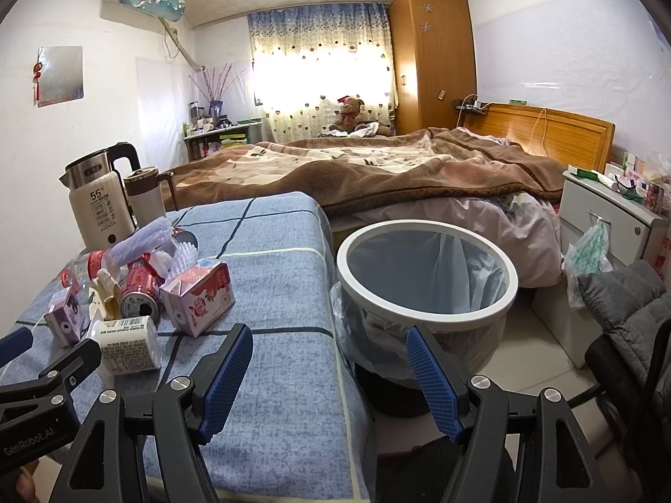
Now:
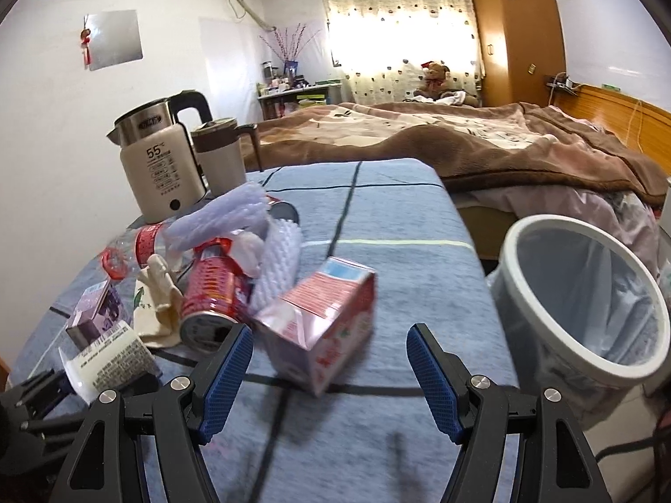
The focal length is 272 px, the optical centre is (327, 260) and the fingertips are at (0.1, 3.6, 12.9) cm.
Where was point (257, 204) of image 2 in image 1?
[165, 231]
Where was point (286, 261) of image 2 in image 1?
[183, 266]
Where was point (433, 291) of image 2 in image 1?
[276, 278]
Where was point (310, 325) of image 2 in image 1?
[184, 287]
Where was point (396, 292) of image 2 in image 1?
[251, 281]
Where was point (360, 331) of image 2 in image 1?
[223, 302]
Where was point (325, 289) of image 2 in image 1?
[196, 272]
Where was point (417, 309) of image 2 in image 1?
[263, 290]
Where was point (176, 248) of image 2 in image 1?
[116, 264]
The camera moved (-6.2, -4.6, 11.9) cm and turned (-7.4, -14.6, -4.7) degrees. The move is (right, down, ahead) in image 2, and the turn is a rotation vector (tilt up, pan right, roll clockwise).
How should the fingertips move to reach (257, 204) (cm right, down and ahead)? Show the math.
Same point in image 1: (165, 231)
Lens distortion: too large to triangulate
Depth ~ 20.3 cm
Right of the camera ~ -5.4 cm
Down from the camera ~ -4.4 cm
From the fingertips = (right, down, depth) - fingertips = (-5.4, -4.4, 20.3) - (0.1, 3.6, 12.9) = (-5.5, -8.0, 7.4) cm
Is that point where the fingertips would close? no
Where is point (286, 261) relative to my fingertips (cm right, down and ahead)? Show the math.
Same point in image 1: (183, 266)
Lens distortion: large, but it has little effect on this depth
Corrected for the turn = (183, 266) rotated by (7.4, 14.6, 4.7) degrees = (263, 224)
Disparity in y = 224 - 261 = -37 px
Pixels from centre = 224 - 260 = -36 px
Depth = (focal length * move down - pixels from centre * move ahead) / disparity = (272 * (-4.6) - (-36) * 11.9) / (-37) = (-1251.2 - (-428.4)) / (-37) = -822.8 / (-37) = 22.2 cm
Right of the camera = (x - centre x) * depth / focal length = (286 - 327) * 22.2 / 272 = -3.3 cm
Down from the camera = (y - centre y) * depth / focal length = (261 - 260) * 22.2 / 272 = 0.1 cm
From the fingertips = (right, down, depth) - fingertips = (-3.3, 0.1, 22.2) - (0.1, 3.6, 12.9) = (-3.4, -3.5, 9.3) cm
Is that point where the fingertips would close? no
